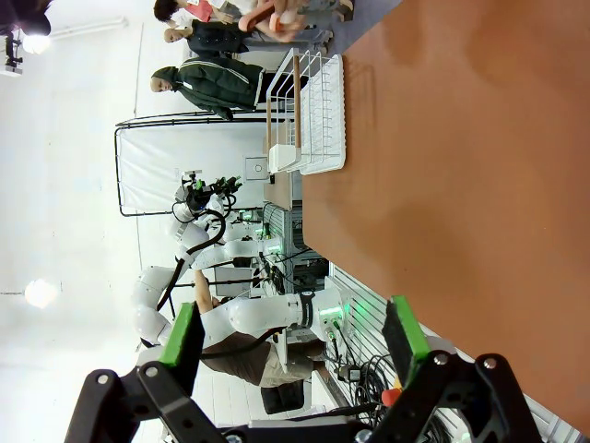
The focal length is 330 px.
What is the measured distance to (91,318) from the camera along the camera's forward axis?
490.6 cm

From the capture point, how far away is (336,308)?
1.112m

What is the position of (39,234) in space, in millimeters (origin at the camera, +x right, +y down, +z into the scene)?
(-4327, 122, 4450)

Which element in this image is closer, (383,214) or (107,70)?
(383,214)

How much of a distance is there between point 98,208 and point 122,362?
8.159 ft

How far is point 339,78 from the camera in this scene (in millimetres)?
819

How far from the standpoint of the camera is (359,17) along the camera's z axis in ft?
8.538

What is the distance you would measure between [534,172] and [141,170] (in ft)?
11.752

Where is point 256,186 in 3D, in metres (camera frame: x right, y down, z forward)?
(-0.418, -0.437, 3.554)

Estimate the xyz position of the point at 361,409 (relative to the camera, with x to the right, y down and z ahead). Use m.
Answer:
(0.195, 0.535, 0.871)

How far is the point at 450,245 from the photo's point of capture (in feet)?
1.565

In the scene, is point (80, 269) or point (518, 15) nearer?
point (518, 15)

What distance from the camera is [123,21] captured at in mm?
4369

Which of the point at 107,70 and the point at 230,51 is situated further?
the point at 107,70

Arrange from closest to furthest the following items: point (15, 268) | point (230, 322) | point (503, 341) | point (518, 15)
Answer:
point (518, 15) → point (503, 341) → point (230, 322) → point (15, 268)

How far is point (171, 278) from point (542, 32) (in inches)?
48.11

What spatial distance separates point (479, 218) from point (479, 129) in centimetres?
12.2

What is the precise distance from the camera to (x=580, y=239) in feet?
0.838

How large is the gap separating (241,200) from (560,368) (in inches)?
138.79

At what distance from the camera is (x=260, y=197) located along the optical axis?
3661 millimetres

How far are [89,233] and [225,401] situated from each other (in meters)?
3.557

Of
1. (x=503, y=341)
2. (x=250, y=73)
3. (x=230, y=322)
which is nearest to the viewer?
(x=503, y=341)

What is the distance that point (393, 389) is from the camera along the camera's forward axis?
659mm
